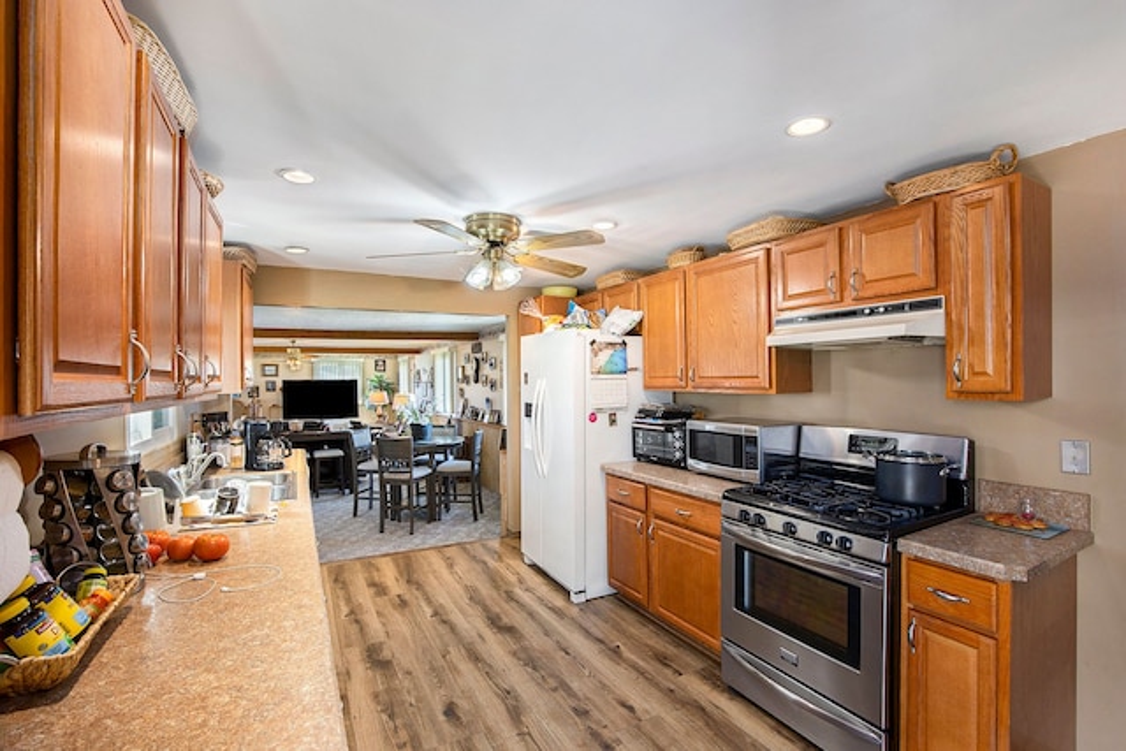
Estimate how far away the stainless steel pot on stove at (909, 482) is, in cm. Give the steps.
Edges: (874, 468), (955, 468)
Physical size ≈ 32.9 cm
Apparent size = 955 − 874 = 81 px
Focal length ≈ 550 px
Distance from the camera = focal length × physical size ÷ apparent size = 550 × 32.9 ÷ 81 = 223.4 cm
